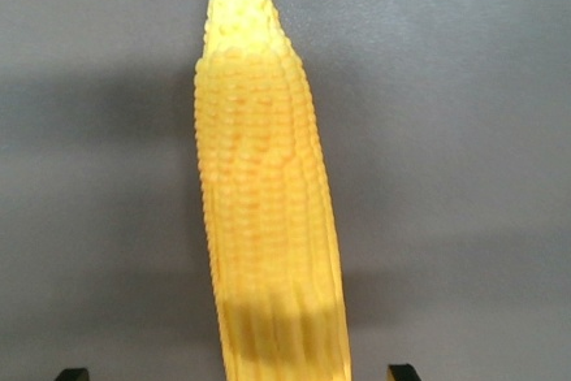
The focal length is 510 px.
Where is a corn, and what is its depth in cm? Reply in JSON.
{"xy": [268, 215], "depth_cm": 16.7}
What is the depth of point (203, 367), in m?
0.235
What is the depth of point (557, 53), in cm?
19.4
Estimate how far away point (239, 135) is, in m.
0.164
